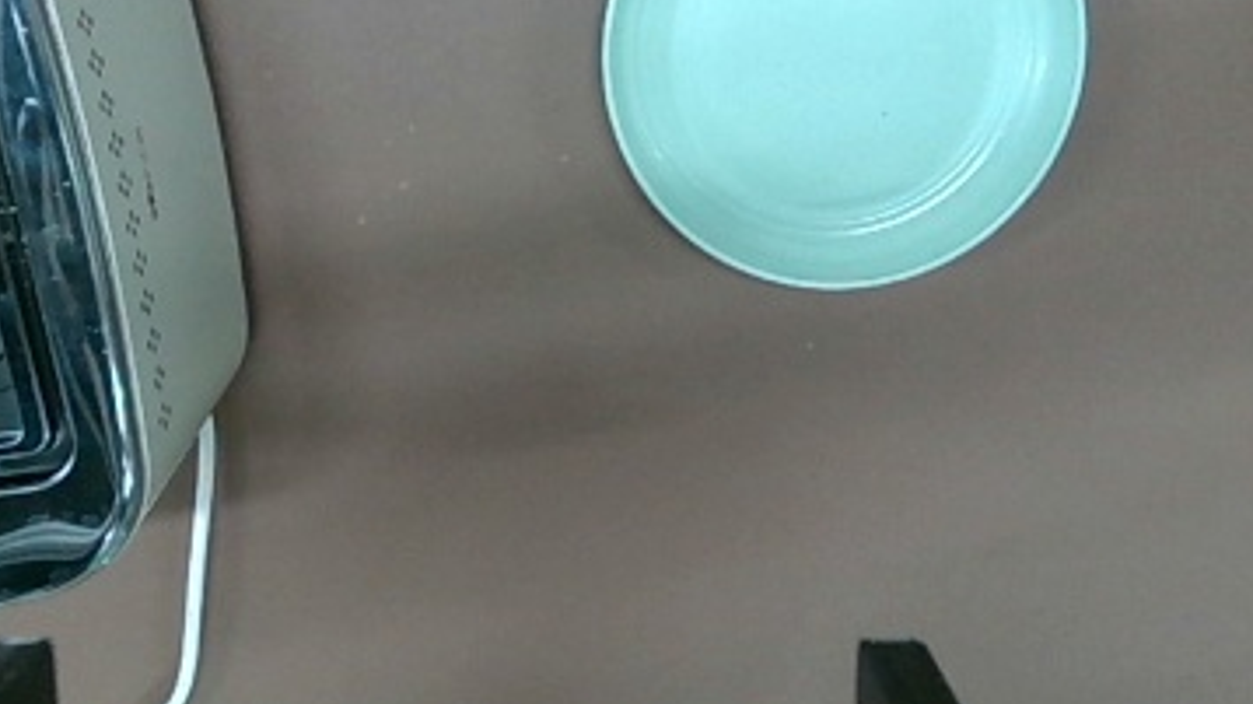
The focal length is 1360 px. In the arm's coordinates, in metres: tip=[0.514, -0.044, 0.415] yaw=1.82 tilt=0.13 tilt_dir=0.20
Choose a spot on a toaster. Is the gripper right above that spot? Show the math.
Toaster: at (138, 180)
Where the gripper would land: (528, 88)
Offset right in the picture: about -0.128 m
Offset up in the picture: about -0.006 m
Picture right, in the arm's axes = (cos(yaw), sin(yaw)) = (cos(1.82), sin(1.82)) = (-0.247, 0.969)
Picture up, in the arm's axes = (-sin(yaw), cos(yaw)) = (-0.969, -0.247)
Move = offset right * picture right + offset up * picture up = -0.128 * (-0.247, 0.969) + (-0.006) * (-0.969, -0.247) = (0.037, -0.123) m
New position = tip + move = (0.514, -0.044) + (0.037, -0.123) = (0.551, -0.167) m
Length of the move = sqrt(0.037^2 + (-0.123)^2) = 0.128 m
Lined up (within 0.02 m)? 0.128 >= 0.02, so no
